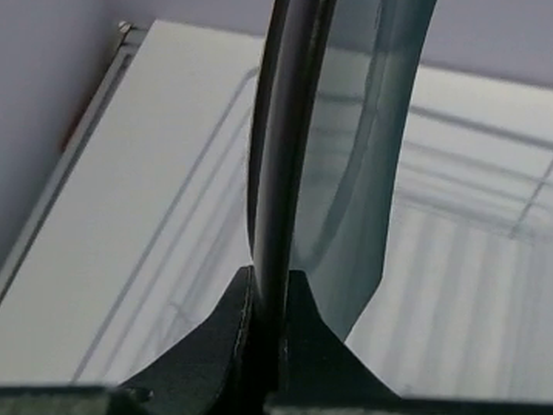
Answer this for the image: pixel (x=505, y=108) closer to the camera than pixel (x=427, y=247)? no
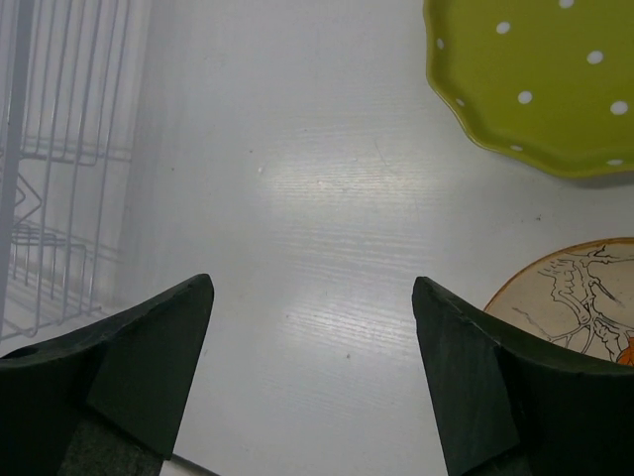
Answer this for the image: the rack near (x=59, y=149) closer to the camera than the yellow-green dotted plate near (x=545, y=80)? no
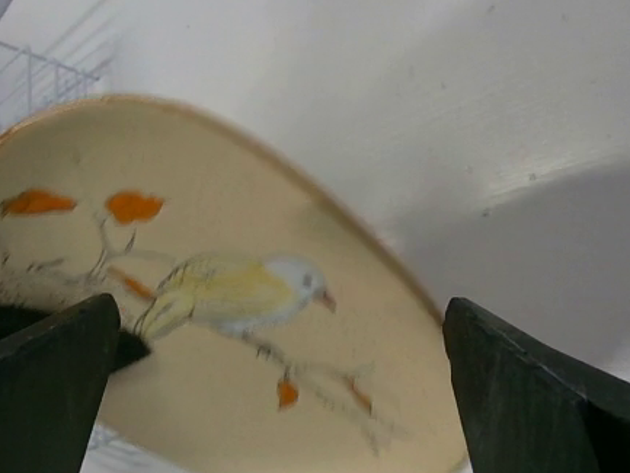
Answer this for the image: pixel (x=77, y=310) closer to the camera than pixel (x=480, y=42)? yes
